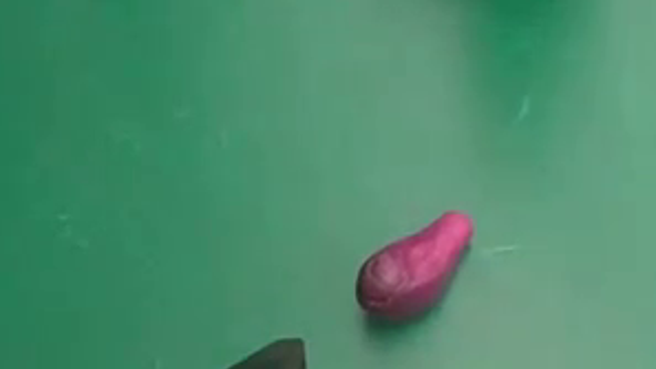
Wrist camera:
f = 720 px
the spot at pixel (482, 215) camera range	29 centimetres.
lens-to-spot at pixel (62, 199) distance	32 centimetres.
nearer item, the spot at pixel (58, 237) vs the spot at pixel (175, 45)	The spot at pixel (58, 237).
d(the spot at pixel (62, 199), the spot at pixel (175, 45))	10 centimetres.
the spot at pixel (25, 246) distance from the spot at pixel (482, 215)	19 centimetres.
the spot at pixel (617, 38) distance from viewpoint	34 centimetres.
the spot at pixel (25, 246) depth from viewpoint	31 centimetres.
